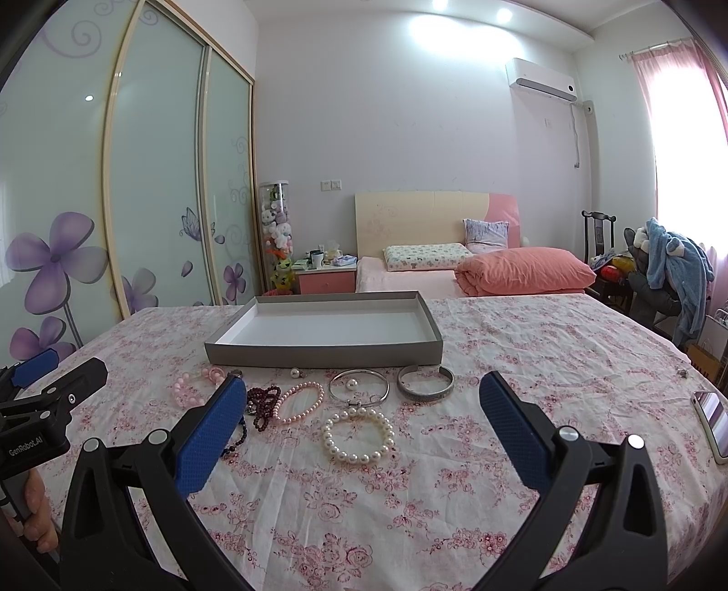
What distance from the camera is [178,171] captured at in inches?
47.84

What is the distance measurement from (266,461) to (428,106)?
8.802 feet

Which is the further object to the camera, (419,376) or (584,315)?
(584,315)

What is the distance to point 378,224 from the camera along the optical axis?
7.601 feet

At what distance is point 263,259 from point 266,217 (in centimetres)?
46.4

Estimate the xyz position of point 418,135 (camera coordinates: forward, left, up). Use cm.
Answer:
(214.4, -48.4, 139.7)

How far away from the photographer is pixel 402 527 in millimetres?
145

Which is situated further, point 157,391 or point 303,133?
point 303,133

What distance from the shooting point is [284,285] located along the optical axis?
90.99 inches

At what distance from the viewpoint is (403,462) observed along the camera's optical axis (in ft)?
0.678

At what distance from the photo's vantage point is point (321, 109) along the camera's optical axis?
207.3cm

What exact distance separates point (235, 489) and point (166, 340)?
0.385 meters

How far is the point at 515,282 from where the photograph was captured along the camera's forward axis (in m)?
1.182

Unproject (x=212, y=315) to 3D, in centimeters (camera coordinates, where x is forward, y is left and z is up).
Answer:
(55.8, 33.3, -4.4)

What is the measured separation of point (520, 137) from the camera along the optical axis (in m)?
2.099

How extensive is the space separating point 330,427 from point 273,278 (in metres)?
2.199

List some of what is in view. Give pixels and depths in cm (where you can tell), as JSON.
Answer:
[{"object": "thin silver bangle", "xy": [359, 387]}, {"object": "small pink pearl bracelet", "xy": [298, 402]}, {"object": "wide silver cuff", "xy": [425, 384], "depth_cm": 31.2}, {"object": "shallow grey tray", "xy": [318, 355], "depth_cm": 34.6}, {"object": "phone", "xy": [712, 420]}, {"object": "bed", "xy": [455, 272], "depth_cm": 176.4}]

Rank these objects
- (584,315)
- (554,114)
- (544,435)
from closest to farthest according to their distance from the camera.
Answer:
(544,435) → (584,315) → (554,114)
